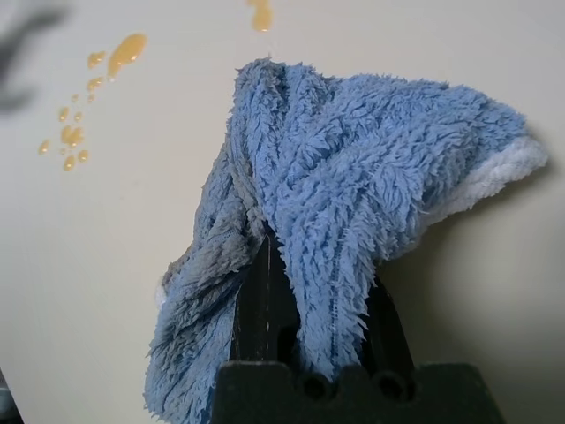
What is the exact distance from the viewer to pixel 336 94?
0.345ft

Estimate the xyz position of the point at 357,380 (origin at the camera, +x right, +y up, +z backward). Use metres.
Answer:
(0.014, -0.030, -0.061)

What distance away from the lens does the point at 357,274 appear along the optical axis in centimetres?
7.8

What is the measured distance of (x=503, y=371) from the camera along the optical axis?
9.6cm

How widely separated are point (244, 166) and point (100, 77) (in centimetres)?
18.6

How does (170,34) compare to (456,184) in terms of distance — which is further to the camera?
(170,34)

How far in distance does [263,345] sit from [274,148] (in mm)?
54

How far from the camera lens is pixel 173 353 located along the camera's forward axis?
10.0 centimetres

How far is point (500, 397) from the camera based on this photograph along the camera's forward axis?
0.10 metres

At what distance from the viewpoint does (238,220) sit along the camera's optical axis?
10.7cm

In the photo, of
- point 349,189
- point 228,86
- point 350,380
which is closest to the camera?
point 350,380

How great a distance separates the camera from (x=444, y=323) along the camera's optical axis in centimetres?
10.5

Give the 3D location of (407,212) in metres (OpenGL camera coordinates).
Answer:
(0.031, 0.000, -0.082)

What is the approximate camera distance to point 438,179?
0.09m

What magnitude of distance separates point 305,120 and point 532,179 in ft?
0.23

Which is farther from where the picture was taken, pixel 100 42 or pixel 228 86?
pixel 100 42

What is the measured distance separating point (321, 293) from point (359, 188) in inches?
1.06

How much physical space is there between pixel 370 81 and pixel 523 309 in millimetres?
78

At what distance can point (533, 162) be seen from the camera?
91mm

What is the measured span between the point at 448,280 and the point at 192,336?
80 mm

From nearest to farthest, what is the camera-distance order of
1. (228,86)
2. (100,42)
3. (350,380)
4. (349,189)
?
(350,380), (349,189), (228,86), (100,42)

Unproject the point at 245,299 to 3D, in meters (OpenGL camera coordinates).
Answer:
(-0.008, -0.021, -0.085)
